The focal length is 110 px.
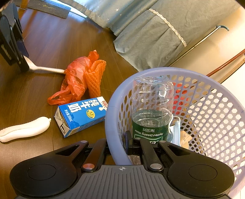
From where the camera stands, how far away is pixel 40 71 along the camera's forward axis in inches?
7.97

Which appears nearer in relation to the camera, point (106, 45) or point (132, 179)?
point (132, 179)

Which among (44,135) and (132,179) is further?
(44,135)

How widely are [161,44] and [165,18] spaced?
183 millimetres

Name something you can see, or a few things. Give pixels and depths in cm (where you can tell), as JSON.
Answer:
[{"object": "basket", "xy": [113, 122], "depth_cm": 9.2}, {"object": "bottle", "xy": [152, 107]}, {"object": "orange net", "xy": [94, 76]}]

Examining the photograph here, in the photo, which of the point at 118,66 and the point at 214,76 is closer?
the point at 118,66

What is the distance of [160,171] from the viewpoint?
0.152 feet

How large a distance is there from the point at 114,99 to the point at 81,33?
549 mm

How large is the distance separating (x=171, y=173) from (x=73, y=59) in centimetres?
37.1

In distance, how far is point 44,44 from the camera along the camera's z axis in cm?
25.1

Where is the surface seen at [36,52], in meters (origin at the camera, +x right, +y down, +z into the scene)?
(-0.235, -0.137, 0.215)

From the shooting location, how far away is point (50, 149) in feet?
0.477

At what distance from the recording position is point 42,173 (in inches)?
1.41

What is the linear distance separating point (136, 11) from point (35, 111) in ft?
2.996

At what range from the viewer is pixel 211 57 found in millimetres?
652

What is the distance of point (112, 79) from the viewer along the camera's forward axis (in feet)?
1.366

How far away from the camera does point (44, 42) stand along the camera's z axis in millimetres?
256

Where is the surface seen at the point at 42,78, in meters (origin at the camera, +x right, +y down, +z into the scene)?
(-0.179, -0.055, 0.200)
